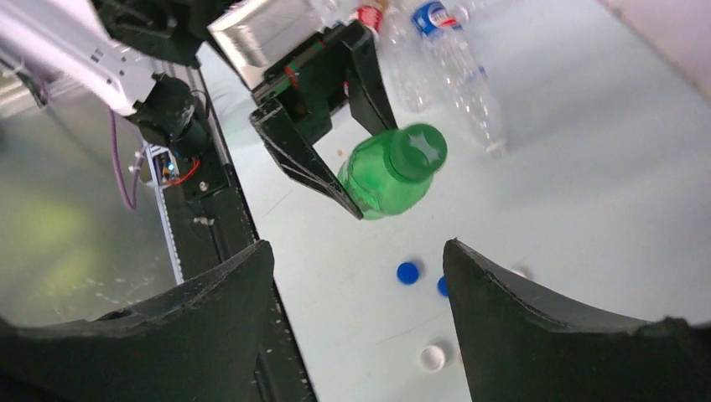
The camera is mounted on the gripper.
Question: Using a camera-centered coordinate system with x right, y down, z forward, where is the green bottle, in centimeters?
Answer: (1.7, -1.9, 21.1)

